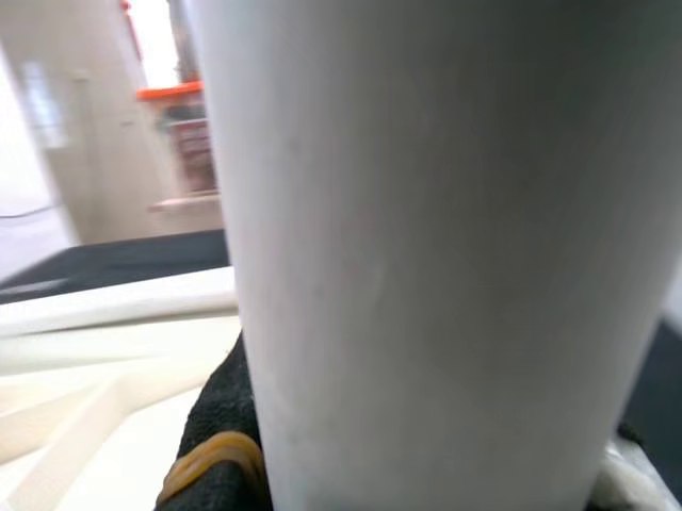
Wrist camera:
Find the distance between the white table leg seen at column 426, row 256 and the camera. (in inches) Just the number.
1.9

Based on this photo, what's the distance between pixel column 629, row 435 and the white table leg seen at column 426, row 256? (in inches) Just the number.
1.9

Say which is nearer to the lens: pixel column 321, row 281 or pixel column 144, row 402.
pixel column 321, row 281

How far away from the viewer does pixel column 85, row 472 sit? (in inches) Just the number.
8.1

